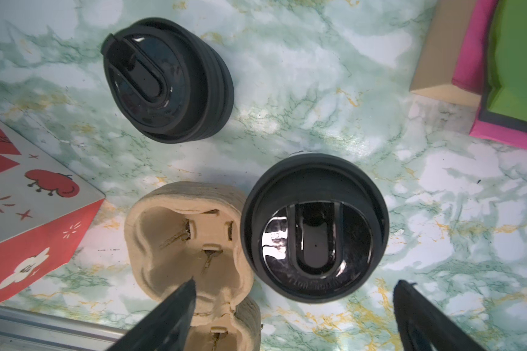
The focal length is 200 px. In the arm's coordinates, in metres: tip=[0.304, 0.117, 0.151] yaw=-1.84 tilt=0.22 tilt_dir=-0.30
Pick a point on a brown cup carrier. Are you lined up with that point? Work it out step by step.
Brown cup carrier: at (183, 223)
Spot straight below the gripper: (290, 265)
Offset right in the picture: about -0.109 m
Offset up in the picture: about -0.022 m (measured in the arm's xy plane; from this camera angle, the point appears above the landing spot)
Picture right, in the arm's axes = (cos(yaw), sin(yaw)) = (cos(-1.84), sin(-1.84)) = (-0.266, -0.964)
Picture up, in the arm's axes = (-sin(yaw), cos(yaw)) = (0.964, -0.266)
Move = offset right * picture right + offset up * picture up = -0.109 * (-0.266, -0.964) + (-0.022) * (0.964, -0.266) = (0.008, 0.111) m
New position = tip + move = (0.304, 0.117) + (0.008, 0.111) = (0.312, 0.228) m
Length of the move = sqrt(0.008^2 + 0.111^2) = 0.111 m
Lined up (within 0.02 m)? 0.111 >= 0.02, so no
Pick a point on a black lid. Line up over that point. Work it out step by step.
Black lid: at (314, 222)
Spot straight below the gripper: (290, 265)
Offset right in the picture: about 0.012 m
Offset up in the picture: about 0.024 m
Picture right, in the arm's axes = (cos(yaw), sin(yaw)) = (cos(-1.84), sin(-1.84)) = (-0.266, -0.964)
Picture up, in the arm's axes = (-sin(yaw), cos(yaw)) = (0.964, -0.266)
Move = offset right * picture right + offset up * picture up = 0.012 * (-0.266, -0.964) + 0.024 * (0.964, -0.266) = (0.020, -0.018) m
New position = tip + move = (0.304, 0.117) + (0.020, -0.018) = (0.324, 0.099) m
Length of the move = sqrt(0.020^2 + (-0.018)^2) = 0.027 m
Lined up already (within 0.02 m)? 0.027 >= 0.02, so no
